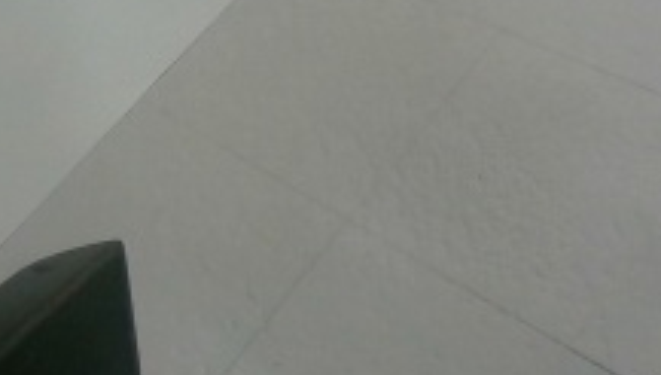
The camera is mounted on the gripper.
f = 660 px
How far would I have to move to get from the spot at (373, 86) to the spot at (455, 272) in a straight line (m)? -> distance from the spot at (373, 86) to the spot at (455, 272) is roughly 0.076m
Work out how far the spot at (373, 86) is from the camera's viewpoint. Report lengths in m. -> The range from the camera to the spot at (373, 86) is 0.230m.
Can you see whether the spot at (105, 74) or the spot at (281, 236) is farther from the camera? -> As for the spot at (105, 74) and the spot at (281, 236), the farther away is the spot at (105, 74).
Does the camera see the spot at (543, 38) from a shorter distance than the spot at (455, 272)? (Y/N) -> N
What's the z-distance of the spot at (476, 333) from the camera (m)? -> The estimated depth of the spot at (476, 333) from the camera is 0.177m.
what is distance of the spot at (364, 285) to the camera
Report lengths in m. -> The spot at (364, 285) has a depth from the camera of 0.191m.
